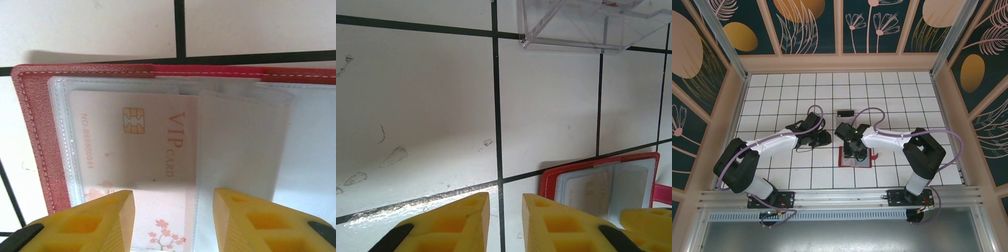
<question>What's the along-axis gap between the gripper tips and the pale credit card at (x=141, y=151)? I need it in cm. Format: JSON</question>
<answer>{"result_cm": 1.2}</answer>
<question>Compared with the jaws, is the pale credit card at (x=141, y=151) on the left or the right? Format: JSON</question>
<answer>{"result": "left"}</answer>
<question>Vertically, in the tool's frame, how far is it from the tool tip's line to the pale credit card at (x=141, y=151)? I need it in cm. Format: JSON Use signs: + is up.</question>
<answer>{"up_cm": 1.7}</answer>
